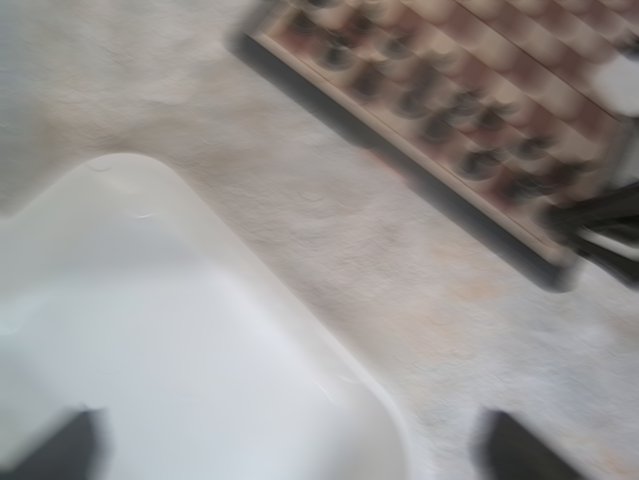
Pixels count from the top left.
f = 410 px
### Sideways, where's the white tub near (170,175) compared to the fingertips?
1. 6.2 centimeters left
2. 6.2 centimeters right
1

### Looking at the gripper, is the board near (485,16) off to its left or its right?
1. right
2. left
1

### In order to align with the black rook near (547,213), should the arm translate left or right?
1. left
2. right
2

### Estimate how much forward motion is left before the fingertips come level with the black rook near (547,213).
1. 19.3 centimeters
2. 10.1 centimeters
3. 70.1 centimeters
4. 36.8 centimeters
1

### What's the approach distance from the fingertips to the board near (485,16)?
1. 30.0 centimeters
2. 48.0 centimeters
1

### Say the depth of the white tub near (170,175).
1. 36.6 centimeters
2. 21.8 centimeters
2

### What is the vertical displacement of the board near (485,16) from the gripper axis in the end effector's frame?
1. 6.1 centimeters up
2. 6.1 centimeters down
1

